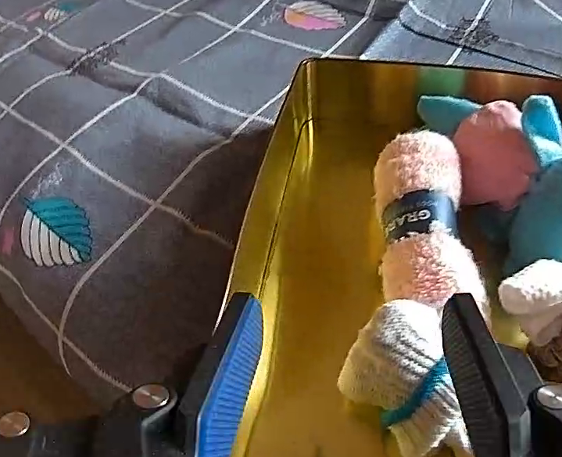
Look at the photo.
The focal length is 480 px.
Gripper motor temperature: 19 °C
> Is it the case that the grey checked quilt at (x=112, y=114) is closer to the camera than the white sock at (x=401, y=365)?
no
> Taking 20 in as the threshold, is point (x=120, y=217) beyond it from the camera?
no
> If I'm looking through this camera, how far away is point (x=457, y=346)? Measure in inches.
4.1
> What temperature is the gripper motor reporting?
19 °C
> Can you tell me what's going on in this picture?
A gripper with two black jaws is over a shiny gold tray holding a rolled pink fuzzy item, a pink and blue soft toy and some knitted fabric items, all beside a grey patterned bed cover.
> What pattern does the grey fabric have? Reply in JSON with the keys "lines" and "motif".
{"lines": "white grid", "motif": "leaves"}
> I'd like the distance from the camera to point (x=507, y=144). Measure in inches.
9.4
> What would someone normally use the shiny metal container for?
It is normally used for holding or storing things.
